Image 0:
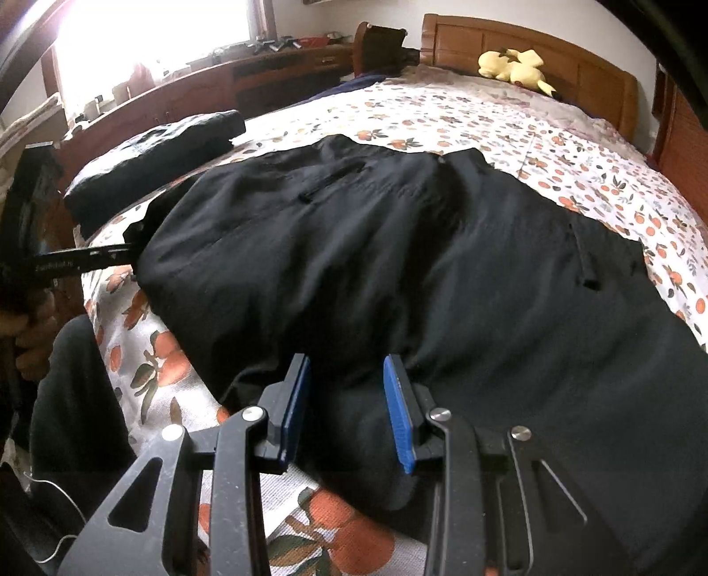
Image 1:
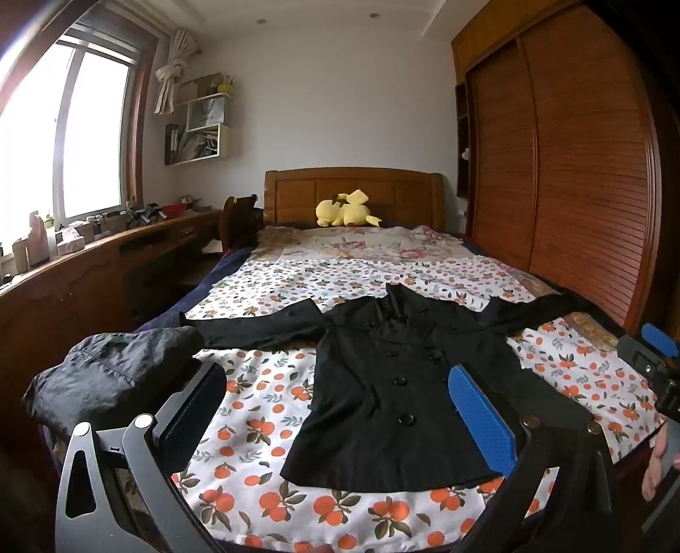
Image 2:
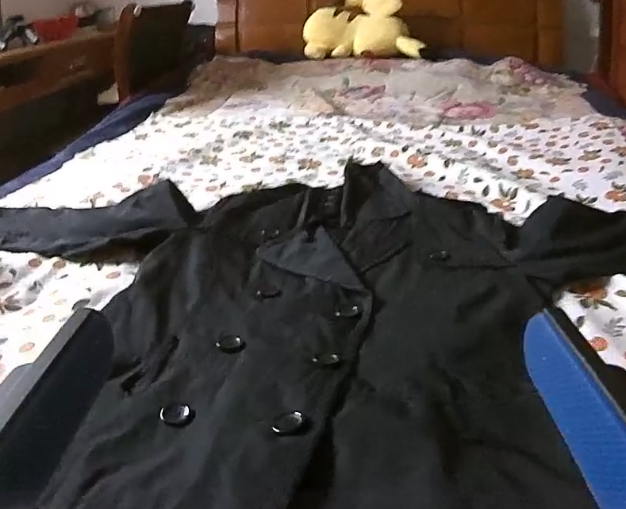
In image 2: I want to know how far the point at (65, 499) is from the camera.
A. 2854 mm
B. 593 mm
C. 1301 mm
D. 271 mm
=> D
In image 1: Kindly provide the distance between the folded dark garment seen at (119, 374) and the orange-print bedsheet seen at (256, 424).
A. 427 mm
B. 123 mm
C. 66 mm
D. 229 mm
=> D
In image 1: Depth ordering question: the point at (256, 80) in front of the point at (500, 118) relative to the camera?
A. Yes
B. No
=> B
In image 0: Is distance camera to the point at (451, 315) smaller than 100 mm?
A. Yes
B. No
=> B
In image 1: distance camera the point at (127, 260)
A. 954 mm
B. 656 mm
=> A
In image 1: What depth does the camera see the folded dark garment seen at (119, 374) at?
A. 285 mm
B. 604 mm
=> A
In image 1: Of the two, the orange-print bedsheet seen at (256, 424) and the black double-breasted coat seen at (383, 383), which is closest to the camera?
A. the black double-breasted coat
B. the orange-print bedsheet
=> B
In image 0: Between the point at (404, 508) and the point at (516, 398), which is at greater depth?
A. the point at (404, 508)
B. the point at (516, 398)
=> B
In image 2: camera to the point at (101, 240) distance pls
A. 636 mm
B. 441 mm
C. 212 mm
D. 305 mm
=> A
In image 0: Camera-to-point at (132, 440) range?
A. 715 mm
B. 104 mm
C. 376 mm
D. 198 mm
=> B
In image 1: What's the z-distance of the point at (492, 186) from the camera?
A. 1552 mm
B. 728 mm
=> A
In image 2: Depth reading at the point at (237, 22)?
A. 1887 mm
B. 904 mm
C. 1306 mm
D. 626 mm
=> A
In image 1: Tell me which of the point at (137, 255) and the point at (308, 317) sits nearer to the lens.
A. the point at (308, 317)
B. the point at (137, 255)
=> A
